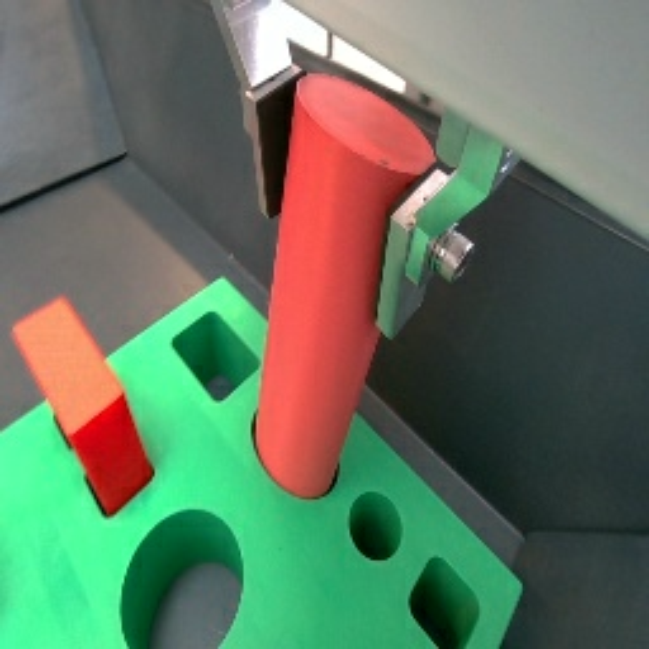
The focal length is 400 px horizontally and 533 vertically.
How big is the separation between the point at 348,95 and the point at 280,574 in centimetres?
15.7

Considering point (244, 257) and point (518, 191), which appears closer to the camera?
point (518, 191)

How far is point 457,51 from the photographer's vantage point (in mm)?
70

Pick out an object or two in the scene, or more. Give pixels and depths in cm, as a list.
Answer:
- peg (325, 280): 13.9 cm
- board (280, 559): 18.7 cm

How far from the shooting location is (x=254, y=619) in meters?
0.172

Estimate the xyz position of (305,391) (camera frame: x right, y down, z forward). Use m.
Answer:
(-0.005, 0.021, 0.167)

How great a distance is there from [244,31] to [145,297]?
0.834ft

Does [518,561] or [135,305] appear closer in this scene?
[518,561]

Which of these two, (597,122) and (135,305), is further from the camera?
(135,305)

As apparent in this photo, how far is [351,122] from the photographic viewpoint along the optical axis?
126 mm

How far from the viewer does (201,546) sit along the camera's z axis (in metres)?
0.216

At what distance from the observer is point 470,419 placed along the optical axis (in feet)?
0.838

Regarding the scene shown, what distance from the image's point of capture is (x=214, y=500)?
199 millimetres

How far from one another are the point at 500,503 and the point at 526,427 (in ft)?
0.149

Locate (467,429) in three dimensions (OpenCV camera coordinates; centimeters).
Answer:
(9.8, 5.2, 25.8)

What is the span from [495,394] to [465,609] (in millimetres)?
94

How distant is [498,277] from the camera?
226 mm

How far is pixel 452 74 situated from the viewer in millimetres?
72
